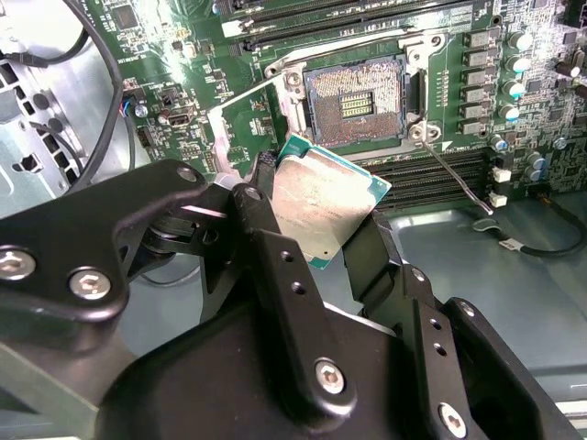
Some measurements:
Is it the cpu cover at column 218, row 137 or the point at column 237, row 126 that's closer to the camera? the cpu cover at column 218, row 137
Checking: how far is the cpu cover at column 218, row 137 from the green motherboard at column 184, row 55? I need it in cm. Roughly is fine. 7 cm
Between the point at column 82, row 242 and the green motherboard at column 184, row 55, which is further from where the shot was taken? the green motherboard at column 184, row 55
